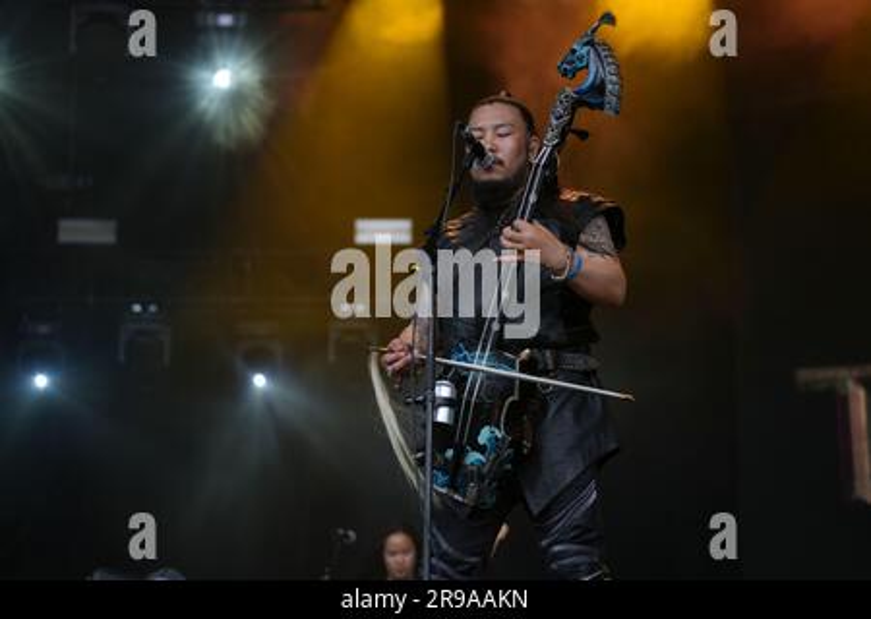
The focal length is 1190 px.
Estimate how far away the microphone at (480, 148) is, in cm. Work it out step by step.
Opposite edges: (468, 126), (478, 167)
Real size across the line of sight ≈ 12.3 cm
Size in the image = √((478 − 468)² + (167 − 126)²) = 42 px
Distance = focal length × real size ÷ size in the image = 1190 × 12.3 ÷ 42 = 348.5 cm
